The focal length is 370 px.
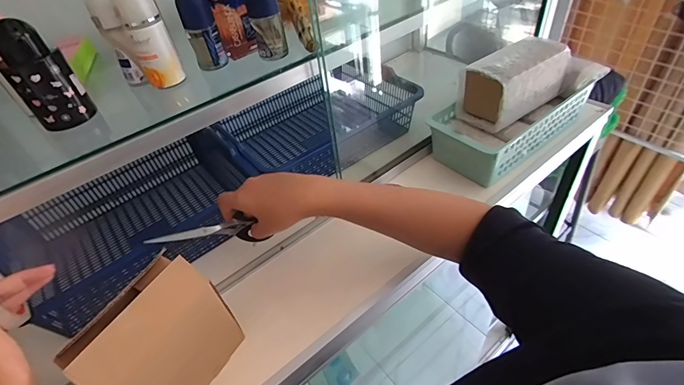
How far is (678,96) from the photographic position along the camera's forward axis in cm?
144.7

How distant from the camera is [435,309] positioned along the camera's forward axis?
1437mm

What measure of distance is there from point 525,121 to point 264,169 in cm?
47.4

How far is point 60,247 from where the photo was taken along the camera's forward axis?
2.008 ft

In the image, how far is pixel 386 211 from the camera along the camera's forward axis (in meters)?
0.421

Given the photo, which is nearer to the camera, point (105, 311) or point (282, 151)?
point (105, 311)

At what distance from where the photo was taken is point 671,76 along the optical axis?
146.6 cm

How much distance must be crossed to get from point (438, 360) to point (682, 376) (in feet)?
4.390

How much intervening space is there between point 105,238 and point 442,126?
0.587 metres

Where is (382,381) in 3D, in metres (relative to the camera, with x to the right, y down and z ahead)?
(0.153, 0.707, 1.384)

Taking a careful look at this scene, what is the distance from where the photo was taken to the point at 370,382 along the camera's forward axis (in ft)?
4.512

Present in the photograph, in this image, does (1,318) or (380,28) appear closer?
(1,318)

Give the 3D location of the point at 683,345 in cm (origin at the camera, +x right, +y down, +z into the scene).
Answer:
(19.6, 8.7, 21.2)

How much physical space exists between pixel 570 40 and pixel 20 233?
2085 millimetres

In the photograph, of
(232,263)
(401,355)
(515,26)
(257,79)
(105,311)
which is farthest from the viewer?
(515,26)

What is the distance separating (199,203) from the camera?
65.2 cm

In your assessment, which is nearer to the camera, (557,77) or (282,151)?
(557,77)

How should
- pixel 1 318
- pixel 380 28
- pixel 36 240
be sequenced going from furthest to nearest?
pixel 380 28 → pixel 36 240 → pixel 1 318

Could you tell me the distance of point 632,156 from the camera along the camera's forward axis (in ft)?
5.311

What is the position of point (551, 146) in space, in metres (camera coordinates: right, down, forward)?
(0.384, -0.084, 0.679)

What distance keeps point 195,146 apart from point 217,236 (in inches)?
11.96

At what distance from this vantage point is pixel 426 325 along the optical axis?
1.437 metres

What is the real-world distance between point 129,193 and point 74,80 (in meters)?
0.340
